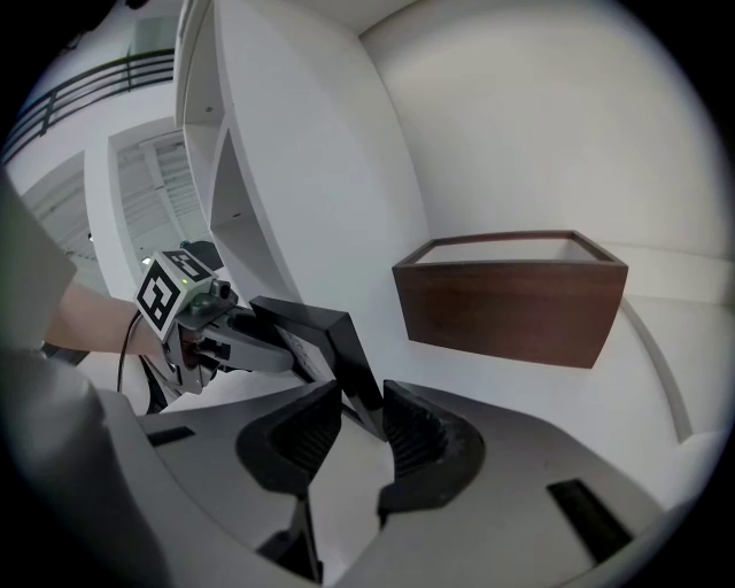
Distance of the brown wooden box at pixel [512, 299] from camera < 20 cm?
yep
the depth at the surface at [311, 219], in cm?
11 cm
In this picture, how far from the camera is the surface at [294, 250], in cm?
10 cm
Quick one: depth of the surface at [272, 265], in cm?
33 cm
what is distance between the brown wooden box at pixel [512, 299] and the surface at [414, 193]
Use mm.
182 mm
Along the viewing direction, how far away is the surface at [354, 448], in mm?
113 mm
